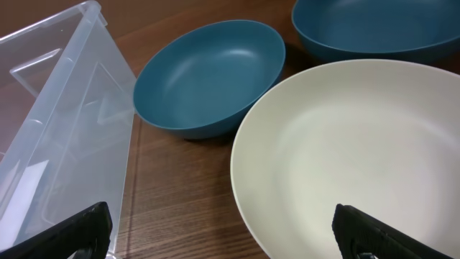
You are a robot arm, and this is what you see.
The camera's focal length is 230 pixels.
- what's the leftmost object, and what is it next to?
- a clear plastic bin is on the left, next to a blue bowl.
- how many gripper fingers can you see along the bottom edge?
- two
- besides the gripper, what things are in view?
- a clear plastic bin, two blue bowls, a cream bowl and a brown wooden surface
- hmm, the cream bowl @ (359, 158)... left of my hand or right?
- I'm going with right.
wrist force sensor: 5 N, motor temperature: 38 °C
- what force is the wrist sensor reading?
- 5 N
